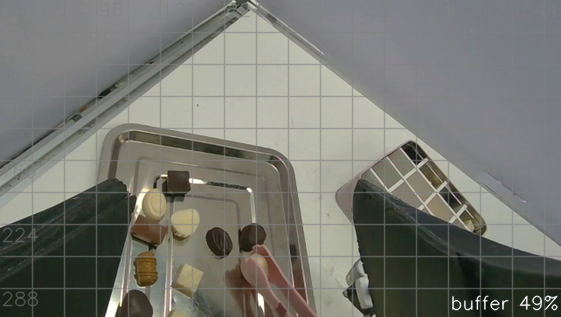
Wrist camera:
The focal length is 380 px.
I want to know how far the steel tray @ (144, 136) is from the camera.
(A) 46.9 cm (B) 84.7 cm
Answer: A
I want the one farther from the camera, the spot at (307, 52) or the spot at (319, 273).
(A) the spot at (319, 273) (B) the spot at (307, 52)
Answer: B
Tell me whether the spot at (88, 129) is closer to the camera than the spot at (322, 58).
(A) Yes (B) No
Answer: A
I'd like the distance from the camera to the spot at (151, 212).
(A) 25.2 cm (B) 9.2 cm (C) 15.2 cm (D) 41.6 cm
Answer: D
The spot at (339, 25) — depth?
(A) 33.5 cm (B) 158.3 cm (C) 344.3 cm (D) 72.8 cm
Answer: D
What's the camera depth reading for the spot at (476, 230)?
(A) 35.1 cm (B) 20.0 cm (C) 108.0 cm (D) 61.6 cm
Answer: D
